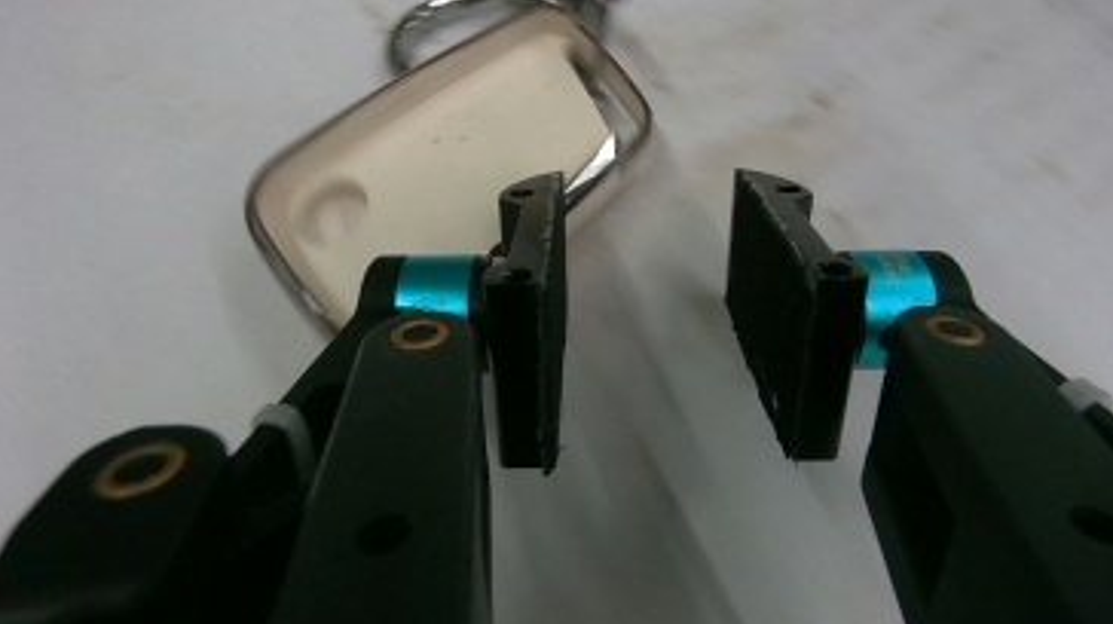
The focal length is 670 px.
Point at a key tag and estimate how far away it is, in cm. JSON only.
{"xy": [521, 105], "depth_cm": 12.7}
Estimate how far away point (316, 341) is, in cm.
11.0
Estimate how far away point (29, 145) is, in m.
0.13
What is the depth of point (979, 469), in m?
0.05
